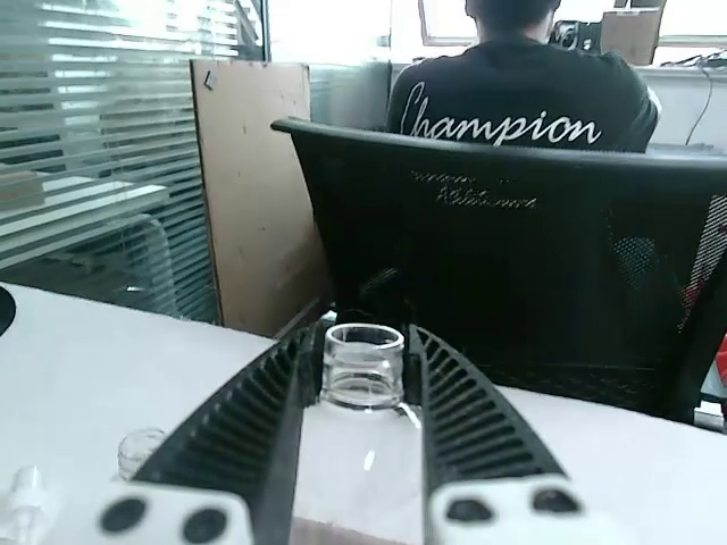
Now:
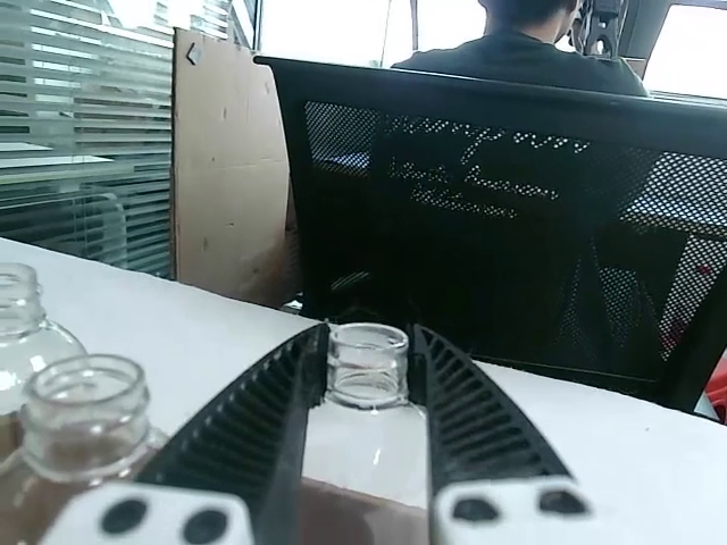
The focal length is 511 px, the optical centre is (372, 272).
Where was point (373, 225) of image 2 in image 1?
[388, 256]
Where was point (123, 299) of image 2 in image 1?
[186, 355]
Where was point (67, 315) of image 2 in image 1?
[146, 378]
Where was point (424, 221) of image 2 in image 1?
[433, 251]
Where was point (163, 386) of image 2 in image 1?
hidden
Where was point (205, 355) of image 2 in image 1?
hidden
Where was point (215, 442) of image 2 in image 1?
on the gripper
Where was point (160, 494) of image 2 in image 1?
on the gripper
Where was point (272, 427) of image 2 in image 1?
on the gripper
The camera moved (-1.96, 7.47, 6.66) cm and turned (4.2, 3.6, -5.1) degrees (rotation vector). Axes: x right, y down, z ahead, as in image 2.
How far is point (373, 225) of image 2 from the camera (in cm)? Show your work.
Same point in image 1: (388, 256)
Lens distortion: small
Without the rotation = (388, 256) rotated by (-4.2, -3.6, 5.1) degrees = (356, 293)
Disparity in y = 293 - 225 = 68 px
Pixels from centre = 293 - 272 = 21 px
Depth = (focal length * move down - pixels from centre * move ahead) / disparity = (511 * 7.47 - 21 * 6.66) / 68 = (3817.17 - 139.86) / 68 = 3677.31 / 68 = 54.1 cm
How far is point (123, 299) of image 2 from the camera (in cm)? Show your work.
Same point in image 1: (186, 355)
Lens distortion: small
Without the rotation = (186, 355) rotated by (-4.2, -3.6, 5.1) degrees = (137, 378)
Disparity in y = 378 - 299 = 79 px
Pixels from centre = 378 - 272 = 106 px
Depth = (focal length * move down - pixels from centre * move ahead) / disparity = (511 * 7.47 - 106 * 6.66) / 79 = (3817.17 - 705.96) / 79 = 3111.21 / 79 = 39.4 cm
